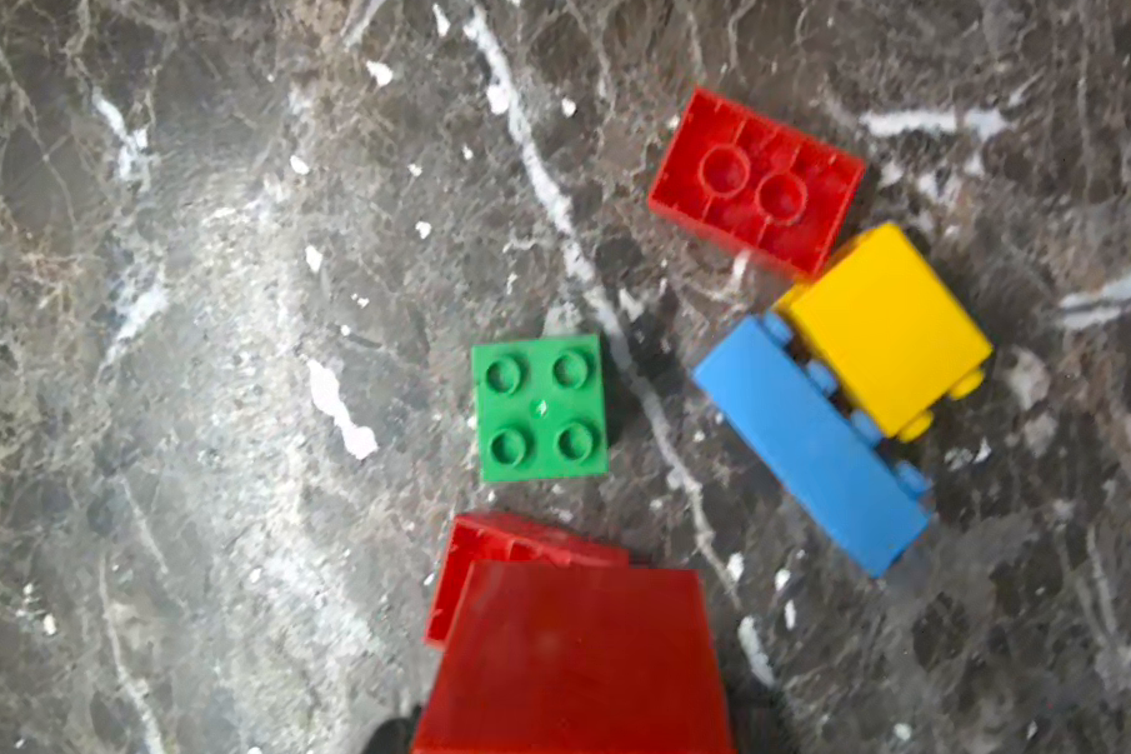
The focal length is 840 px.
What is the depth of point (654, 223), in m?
0.242
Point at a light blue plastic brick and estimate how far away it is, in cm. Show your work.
Position in the image: (864, 495)
Endpoints: (724, 340), (910, 543)
Size in the image = sqrt((910 - 724)^2 + (543 - 340)^2) = 275 px
Actual size ≈ 6.3 cm
Depth = focal length * actual size / size in the image = 840 * 6.3 / 275 = 19.2 cm
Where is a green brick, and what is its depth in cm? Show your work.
Position in the image: (539, 380)
Endpoints: (476, 413), (602, 404)
Size in the image = sqrt((602 - 476)^2 + (413 - 404)^2) = 126 px
Actual size ≈ 3.1 cm
Depth = focal length * actual size / size in the image = 840 * 3.1 / 126 = 20.7 cm
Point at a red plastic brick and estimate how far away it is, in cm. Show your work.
Position in the image: (756, 188)
Endpoints: (669, 148), (840, 224)
Size in the image = sqrt((840 - 669)^2 + (224 - 148)^2) = 187 px
Actual size ≈ 4.8 cm
Depth = focal length * actual size / size in the image = 840 * 4.8 / 187 = 21.6 cm
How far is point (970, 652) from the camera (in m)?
0.232
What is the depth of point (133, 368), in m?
0.251
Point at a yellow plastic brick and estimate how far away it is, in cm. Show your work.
Position in the image: (881, 324)
Endpoints: (833, 264), (941, 399)
Size in the image = sqrt((941 - 833)^2 + (399 - 264)^2) = 173 px
Actual size ≈ 4.0 cm
Depth = focal length * actual size / size in the image = 840 * 4.0 / 173 = 19.4 cm
